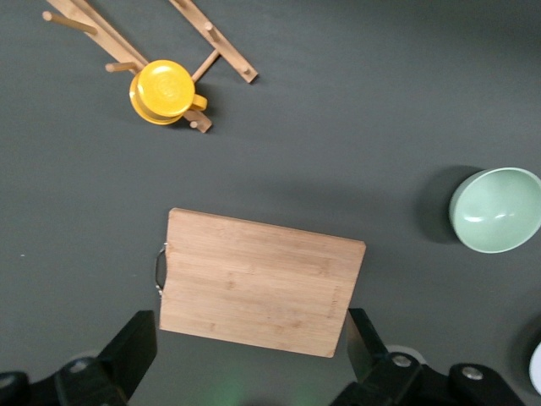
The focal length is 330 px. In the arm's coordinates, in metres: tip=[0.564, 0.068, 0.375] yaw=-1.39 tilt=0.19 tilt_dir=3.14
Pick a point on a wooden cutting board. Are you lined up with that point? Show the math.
Wooden cutting board: at (258, 283)
Spot straight below the gripper: (274, 181)
Error right in the image ≈ -0.031 m
Error up in the image ≈ -0.180 m
Image right, in the arm's axes = (cos(yaw), sin(yaw)) = (cos(-1.39), sin(-1.39)) = (0.180, -0.984)
Image up, in the arm's axes = (-sin(yaw), cos(yaw)) = (0.984, 0.180)
Move = error right × image right + error up × image up = -0.031 × (0.180, -0.984) + (-0.180) × (0.984, 0.180) = (-0.183, -0.002) m
New position = tip + move = (0.564, 0.068) + (-0.183, -0.002) = (0.381, 0.066) m
Distance to move = √((-0.183)² + (-0.002)²) = 0.183 m
Lined up (within 0.02 m)? 0.183 ≥ 0.02, so no
